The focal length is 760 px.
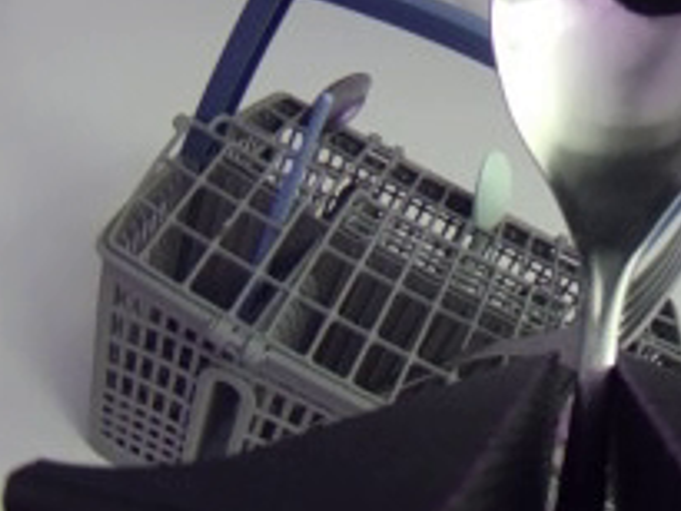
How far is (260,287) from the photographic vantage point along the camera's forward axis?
0.839ft

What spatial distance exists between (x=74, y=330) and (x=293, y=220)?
16.3 cm

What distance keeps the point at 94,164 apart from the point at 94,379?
209 millimetres

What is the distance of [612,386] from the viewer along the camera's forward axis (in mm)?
92

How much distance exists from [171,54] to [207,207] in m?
0.36

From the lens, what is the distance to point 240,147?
0.28 metres

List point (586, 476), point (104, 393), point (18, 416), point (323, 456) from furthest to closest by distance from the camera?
1. point (18, 416)
2. point (104, 393)
3. point (586, 476)
4. point (323, 456)

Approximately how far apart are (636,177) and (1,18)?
0.55m

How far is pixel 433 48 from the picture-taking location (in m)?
0.78

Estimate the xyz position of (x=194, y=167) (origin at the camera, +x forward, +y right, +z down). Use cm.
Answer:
(27.3, -5.4, -3.0)

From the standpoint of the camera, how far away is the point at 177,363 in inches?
9.93

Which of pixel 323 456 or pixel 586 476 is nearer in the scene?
pixel 323 456

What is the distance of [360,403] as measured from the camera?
0.23 m

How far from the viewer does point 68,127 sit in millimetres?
470

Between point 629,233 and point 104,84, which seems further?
point 104,84

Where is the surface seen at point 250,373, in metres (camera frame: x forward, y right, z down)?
(0.237, -0.029, 0.037)

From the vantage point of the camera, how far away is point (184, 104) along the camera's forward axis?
53.9 centimetres

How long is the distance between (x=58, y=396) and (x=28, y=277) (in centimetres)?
7.4

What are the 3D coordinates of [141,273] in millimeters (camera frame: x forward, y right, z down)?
(240, -65, 7)

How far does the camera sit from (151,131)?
501mm

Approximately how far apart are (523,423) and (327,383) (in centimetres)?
16.1

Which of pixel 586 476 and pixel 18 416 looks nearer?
pixel 586 476

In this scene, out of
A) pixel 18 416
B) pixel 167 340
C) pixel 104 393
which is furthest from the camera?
pixel 18 416
